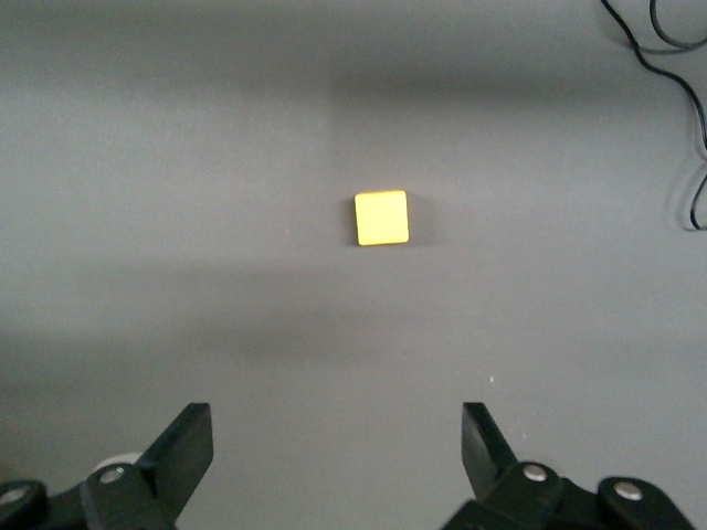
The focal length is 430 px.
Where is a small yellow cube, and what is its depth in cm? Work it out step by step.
Pixel: (381, 210)
Edges: (379, 191), (383, 243)
Apparent size = √((383 − 379)² + (243 − 191)²) = 52 px
Real size ≈ 5.1 cm
Distance = focal length × real size ÷ apparent size = 430 × 5.1 ÷ 52 = 42.2 cm
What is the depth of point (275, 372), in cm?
52.0
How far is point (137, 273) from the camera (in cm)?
50.3
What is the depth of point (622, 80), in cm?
43.3
